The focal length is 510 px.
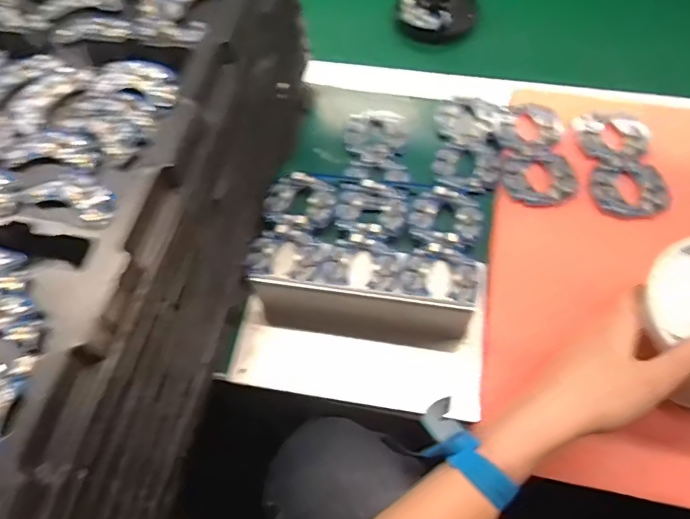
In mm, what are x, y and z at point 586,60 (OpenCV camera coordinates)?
(355, -293, 749)

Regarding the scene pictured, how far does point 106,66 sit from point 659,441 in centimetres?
50.1

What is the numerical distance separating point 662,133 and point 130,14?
20.49 inches

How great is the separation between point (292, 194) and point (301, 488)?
0.266 meters

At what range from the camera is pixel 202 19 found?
1.343 feet

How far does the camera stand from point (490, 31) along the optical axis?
870mm

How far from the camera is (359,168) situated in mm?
534

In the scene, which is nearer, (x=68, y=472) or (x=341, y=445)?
(x=68, y=472)

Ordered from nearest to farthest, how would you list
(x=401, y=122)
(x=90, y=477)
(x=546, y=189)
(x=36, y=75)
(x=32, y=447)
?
(x=32, y=447)
(x=90, y=477)
(x=36, y=75)
(x=546, y=189)
(x=401, y=122)

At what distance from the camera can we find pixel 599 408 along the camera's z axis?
0.316m

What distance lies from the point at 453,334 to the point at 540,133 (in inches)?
9.66

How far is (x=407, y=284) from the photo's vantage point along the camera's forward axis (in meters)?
0.449

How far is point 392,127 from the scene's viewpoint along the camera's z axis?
1.793 feet

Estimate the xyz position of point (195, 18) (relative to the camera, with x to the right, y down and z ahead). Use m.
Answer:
(-0.122, -0.197, 0.416)

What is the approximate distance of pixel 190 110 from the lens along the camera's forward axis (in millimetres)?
344

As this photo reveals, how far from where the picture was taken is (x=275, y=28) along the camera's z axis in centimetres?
46.4

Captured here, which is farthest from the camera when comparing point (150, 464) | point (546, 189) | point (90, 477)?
point (546, 189)

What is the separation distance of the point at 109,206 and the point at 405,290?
0.801 feet

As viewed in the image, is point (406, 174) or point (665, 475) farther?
point (406, 174)

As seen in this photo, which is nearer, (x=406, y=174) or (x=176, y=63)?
(x=176, y=63)

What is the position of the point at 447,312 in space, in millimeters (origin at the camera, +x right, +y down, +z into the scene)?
(77, 40, 384)

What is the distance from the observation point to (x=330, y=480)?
350 mm

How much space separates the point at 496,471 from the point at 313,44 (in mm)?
1176
